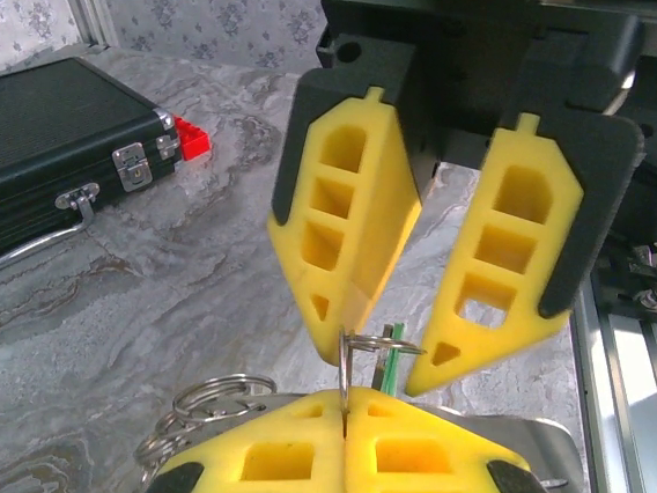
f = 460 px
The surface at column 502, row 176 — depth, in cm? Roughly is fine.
9 centimetres

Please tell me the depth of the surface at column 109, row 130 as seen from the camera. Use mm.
383 millimetres

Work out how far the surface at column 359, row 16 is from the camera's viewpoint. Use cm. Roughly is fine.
11 centimetres

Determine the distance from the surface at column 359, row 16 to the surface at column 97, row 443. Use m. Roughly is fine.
0.27 metres

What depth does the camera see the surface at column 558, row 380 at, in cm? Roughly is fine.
29 centimetres

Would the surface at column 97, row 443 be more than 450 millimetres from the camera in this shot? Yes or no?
no

